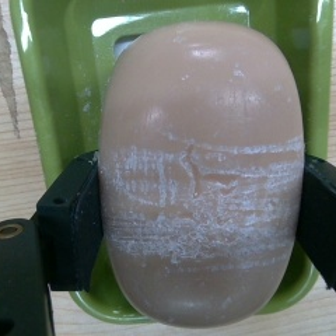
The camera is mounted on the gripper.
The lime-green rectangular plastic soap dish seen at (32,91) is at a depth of 9 centimeters.
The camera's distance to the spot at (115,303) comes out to 11 centimeters.
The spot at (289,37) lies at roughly 10 centimeters from the camera.
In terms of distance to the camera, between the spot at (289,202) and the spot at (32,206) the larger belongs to the spot at (32,206).
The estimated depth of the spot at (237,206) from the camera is 7 centimeters.
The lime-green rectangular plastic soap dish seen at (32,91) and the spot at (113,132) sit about 4 centimeters from each other.
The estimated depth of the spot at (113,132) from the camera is 7 centimeters.
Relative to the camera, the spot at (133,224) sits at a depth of 7 centimeters.
